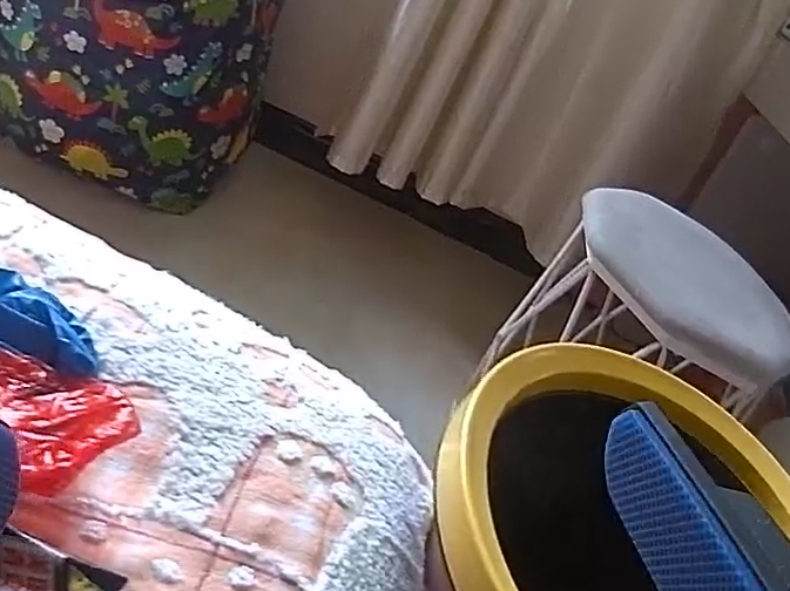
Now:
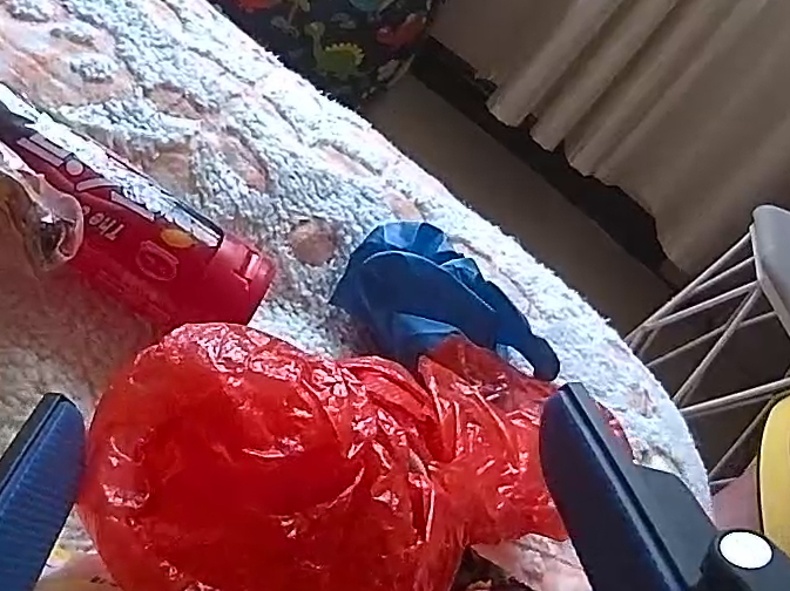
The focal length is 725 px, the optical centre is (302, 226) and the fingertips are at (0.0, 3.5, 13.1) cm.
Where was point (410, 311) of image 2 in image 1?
out of view
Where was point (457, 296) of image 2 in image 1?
[4, 318]
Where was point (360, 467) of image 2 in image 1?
out of view
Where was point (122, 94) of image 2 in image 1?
out of view
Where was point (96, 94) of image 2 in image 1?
out of view
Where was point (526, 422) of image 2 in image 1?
[35, 403]
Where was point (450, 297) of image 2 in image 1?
out of view
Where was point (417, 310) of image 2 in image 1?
out of view
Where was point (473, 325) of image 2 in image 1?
[21, 338]
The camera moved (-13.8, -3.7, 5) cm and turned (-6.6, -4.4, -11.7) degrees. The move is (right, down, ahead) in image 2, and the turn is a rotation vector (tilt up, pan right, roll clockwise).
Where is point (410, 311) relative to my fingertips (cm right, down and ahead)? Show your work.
In image 1: out of view, so can't triangulate
Depth: about 20.8 cm
Right of the camera = (x - centre x) * depth / focal length = (410 - 302) * 20.8 / 725 = 3.1 cm
Down from the camera = (y - centre y) * depth / focal length = (311 - 226) * 20.8 / 725 = 2.4 cm
From the fingertips = (right, down, depth) - fingertips = (3.1, 2.4, 20.8) - (0.0, 3.5, 13.1) = (3.1, -1.1, 7.7) cm
Between the fingers? no
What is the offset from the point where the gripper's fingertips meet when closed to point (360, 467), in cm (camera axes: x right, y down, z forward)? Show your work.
In image 1: out of view, so can't triangulate
Depth: about 11.2 cm
Right of the camera: about 0.9 cm
Down from the camera: about 3.9 cm
From the fingertips = (right, down, depth) - fingertips = (0.9, 3.9, 11.2) - (0.0, 3.5, 13.1) = (0.9, 0.4, -1.9) cm
Between the fingers? yes
